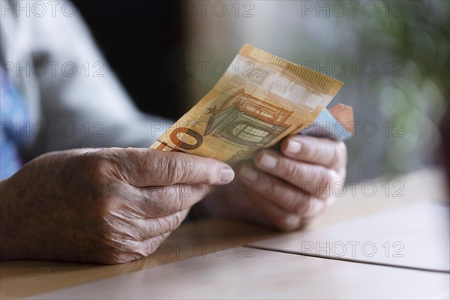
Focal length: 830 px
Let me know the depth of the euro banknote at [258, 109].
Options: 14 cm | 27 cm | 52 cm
52 cm
